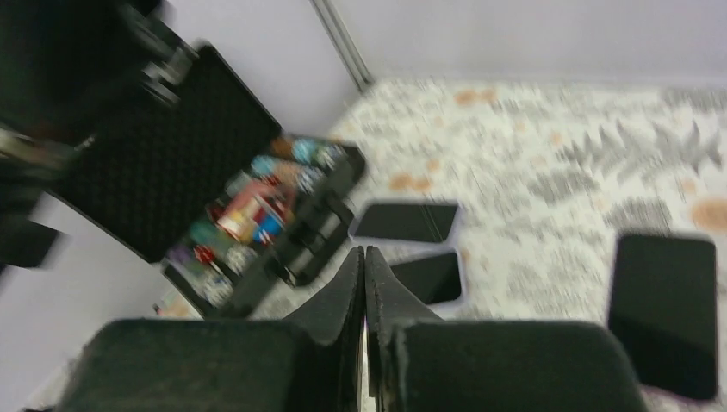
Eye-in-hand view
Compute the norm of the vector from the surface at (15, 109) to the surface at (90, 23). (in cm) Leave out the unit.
3.6
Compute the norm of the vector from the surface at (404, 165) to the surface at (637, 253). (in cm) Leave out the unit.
32.9
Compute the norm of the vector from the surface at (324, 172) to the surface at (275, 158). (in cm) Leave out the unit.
13.7
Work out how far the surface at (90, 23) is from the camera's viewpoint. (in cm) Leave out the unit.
12.6
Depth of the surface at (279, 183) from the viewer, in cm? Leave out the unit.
59.0
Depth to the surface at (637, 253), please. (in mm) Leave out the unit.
339
